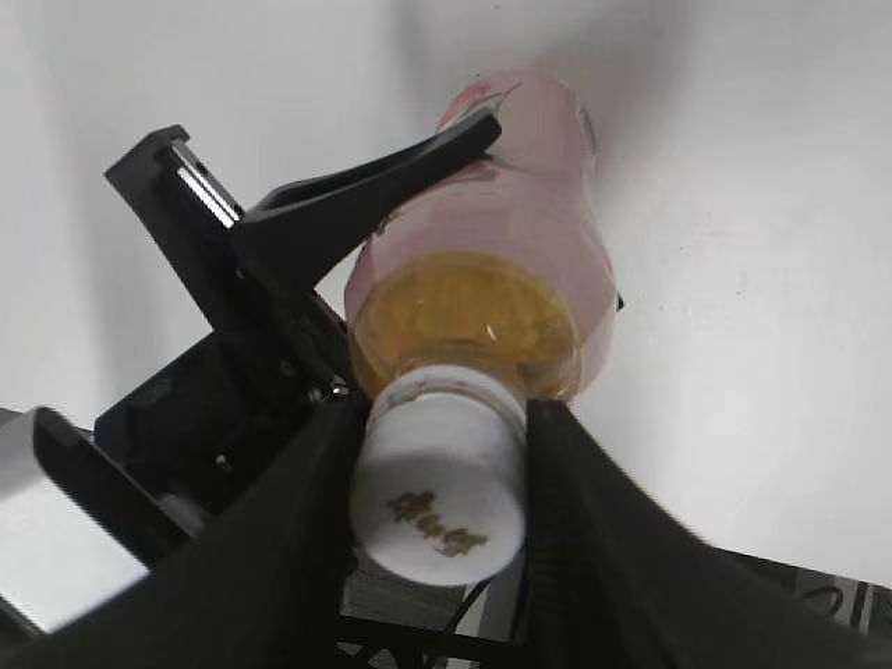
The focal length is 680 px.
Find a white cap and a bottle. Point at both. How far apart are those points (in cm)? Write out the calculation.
White cap: pixel (438, 501), depth ≈ 10.2 cm
Bottle: pixel (481, 293), depth ≈ 14.5 cm
Gap in the image plane ≈ 3.3 cm
Depth gap = 14.5 - 10.2 = 4.3 cm
Total distance = √(gap in the image plane² + depth gap²) = √(3.3² + 4.3²) = 5.4 cm
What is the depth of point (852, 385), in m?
0.288
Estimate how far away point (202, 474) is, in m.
0.195
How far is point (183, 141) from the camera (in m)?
0.211
